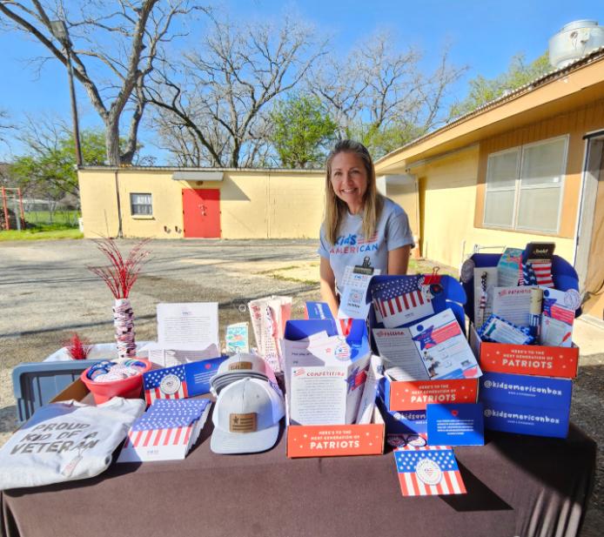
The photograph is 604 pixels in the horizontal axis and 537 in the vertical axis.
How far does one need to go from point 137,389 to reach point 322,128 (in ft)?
74.8

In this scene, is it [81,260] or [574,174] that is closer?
[574,174]

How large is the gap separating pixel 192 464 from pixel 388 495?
0.57m

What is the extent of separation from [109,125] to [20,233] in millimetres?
6260

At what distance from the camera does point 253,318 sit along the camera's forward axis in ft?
4.91

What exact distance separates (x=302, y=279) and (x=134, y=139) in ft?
54.4

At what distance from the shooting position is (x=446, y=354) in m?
1.09

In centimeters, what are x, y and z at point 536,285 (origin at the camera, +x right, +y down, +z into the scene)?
(78, 5, 118)

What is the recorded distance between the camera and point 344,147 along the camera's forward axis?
5.44 ft

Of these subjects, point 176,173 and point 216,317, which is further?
point 176,173

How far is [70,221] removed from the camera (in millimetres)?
21453

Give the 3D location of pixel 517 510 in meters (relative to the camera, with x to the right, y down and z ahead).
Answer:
(0.64, 0.72, 1.07)

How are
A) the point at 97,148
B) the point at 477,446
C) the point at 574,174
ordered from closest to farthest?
1. the point at 477,446
2. the point at 574,174
3. the point at 97,148

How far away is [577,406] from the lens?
8.32ft

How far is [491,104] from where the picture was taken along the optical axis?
518 cm

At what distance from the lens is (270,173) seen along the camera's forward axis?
14656 millimetres

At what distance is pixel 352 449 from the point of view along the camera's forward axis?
1.04 meters

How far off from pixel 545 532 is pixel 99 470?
4.31 ft

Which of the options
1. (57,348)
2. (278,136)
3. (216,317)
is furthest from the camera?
(278,136)

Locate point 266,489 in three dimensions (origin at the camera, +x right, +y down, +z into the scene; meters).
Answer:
(-0.10, 0.63, 1.01)

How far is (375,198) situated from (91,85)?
779 inches

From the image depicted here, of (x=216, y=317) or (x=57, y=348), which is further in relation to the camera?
(x=57, y=348)

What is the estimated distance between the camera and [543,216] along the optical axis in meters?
5.16
